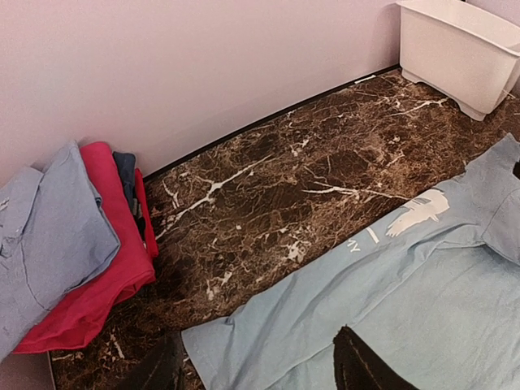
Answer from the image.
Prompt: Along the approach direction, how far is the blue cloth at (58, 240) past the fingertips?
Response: 13.8 cm or so.

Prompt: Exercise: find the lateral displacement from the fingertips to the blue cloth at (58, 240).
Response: 20.7 cm to the left or so.

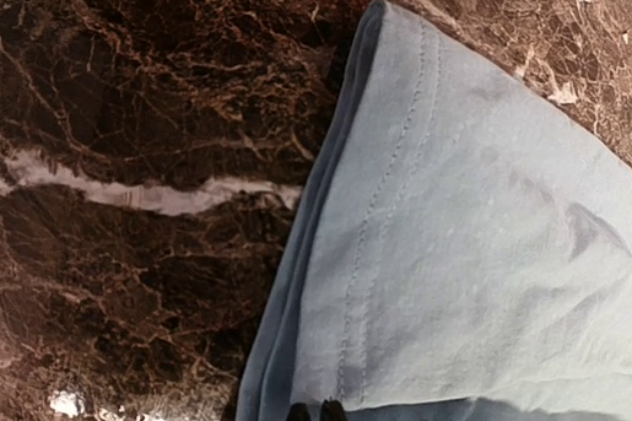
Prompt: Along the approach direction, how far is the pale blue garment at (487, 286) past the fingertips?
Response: 4.0 cm or so.

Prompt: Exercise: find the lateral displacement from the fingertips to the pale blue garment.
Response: 5.5 cm to the right or so.

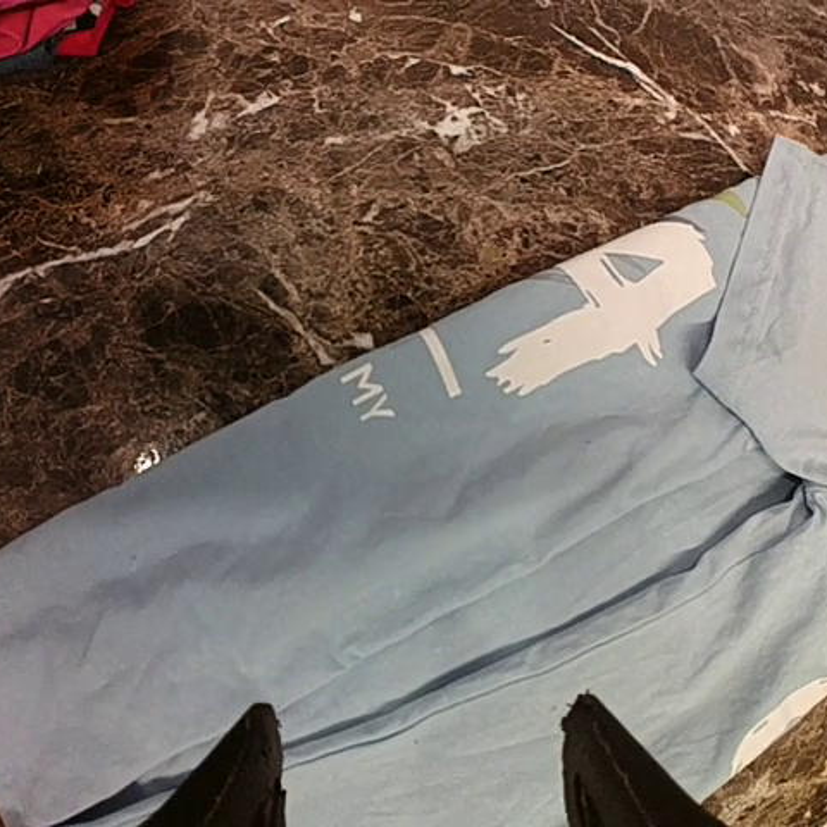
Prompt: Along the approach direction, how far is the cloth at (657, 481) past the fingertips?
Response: 13.8 cm or so.

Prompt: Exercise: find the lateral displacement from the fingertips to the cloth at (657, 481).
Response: 9.9 cm to the right or so.

